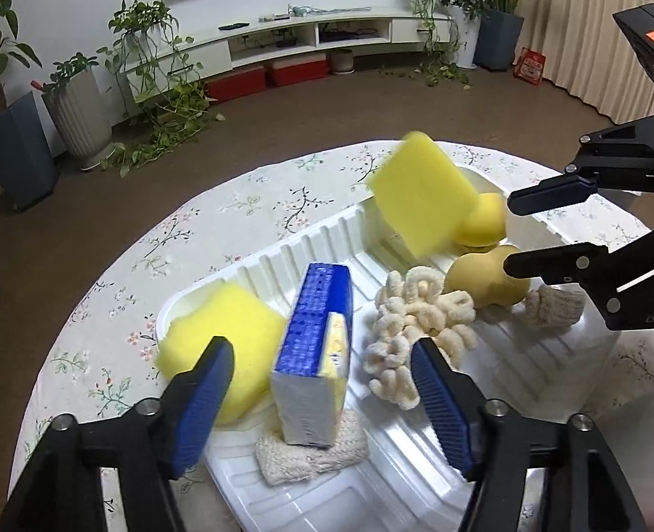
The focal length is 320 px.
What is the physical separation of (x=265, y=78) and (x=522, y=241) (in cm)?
176.9

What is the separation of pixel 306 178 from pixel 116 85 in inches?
63.84

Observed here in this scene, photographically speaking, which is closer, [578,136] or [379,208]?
[379,208]

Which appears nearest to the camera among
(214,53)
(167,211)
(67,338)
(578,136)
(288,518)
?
(288,518)

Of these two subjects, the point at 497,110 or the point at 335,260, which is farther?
the point at 497,110

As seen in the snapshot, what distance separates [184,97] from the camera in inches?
48.08

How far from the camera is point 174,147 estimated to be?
127.6 cm

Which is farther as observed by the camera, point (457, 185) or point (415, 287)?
point (457, 185)

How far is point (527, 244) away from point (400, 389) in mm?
170

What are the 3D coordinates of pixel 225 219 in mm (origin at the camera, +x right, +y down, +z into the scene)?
(-86, -39, 260)

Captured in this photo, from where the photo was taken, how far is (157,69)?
1091mm

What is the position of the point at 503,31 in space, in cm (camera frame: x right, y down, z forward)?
(133.3, -173.9, 163.5)

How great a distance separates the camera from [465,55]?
1.827 meters

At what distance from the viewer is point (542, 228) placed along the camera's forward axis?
8.27 inches

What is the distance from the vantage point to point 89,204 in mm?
1072

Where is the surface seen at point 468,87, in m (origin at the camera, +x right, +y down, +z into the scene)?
(0.907, -1.131, 1.670)

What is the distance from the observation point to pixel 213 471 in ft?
0.378

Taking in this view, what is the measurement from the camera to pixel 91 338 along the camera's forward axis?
18.8 cm

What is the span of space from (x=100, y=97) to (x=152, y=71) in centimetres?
32.5

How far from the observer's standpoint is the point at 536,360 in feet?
0.556

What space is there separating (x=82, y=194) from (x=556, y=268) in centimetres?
161.0

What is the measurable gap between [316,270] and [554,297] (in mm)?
154

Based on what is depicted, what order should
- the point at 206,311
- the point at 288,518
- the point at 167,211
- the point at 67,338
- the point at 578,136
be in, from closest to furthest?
1. the point at 288,518
2. the point at 206,311
3. the point at 67,338
4. the point at 167,211
5. the point at 578,136
